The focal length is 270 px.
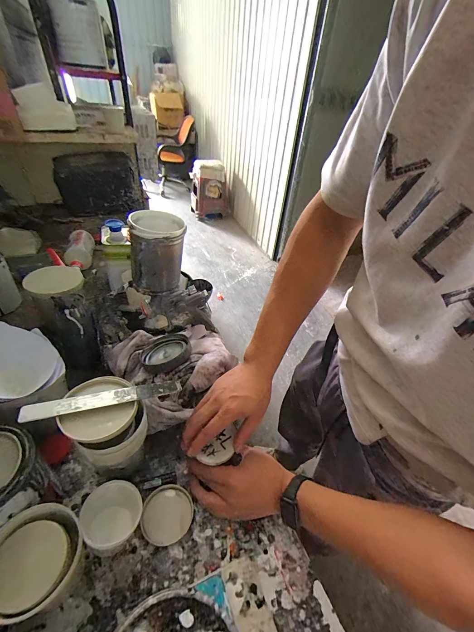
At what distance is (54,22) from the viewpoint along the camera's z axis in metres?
0.766

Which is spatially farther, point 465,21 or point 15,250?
point 15,250

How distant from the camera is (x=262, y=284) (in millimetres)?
2176

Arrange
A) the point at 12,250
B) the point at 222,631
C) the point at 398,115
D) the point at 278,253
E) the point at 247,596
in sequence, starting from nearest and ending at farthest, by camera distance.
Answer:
the point at 398,115, the point at 222,631, the point at 247,596, the point at 12,250, the point at 278,253

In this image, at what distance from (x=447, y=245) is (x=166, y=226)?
16.31 inches

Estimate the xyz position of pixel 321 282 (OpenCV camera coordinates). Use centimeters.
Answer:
(12.6, -5.0, 40.5)

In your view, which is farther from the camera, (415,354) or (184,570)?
(184,570)

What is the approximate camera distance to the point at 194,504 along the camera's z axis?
0.413 m

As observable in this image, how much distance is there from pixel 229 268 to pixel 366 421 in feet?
6.388

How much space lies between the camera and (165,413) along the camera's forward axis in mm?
453

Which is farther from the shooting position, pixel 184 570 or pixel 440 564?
pixel 184 570

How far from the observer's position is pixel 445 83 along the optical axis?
7.02 inches

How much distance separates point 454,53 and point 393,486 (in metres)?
0.476

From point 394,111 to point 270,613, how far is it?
532 millimetres

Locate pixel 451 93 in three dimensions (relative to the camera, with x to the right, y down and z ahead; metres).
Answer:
(0.140, -0.146, 0.179)

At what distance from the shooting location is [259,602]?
1.092 ft

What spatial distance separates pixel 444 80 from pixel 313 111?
2107 mm

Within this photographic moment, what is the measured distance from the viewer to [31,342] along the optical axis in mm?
432

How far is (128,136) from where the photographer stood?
0.949 m

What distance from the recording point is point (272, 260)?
7.847 feet

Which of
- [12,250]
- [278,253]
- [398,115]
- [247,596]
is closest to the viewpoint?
[398,115]

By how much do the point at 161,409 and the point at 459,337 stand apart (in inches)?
16.10

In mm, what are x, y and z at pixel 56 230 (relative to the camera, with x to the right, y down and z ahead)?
(-632, -300, 960)
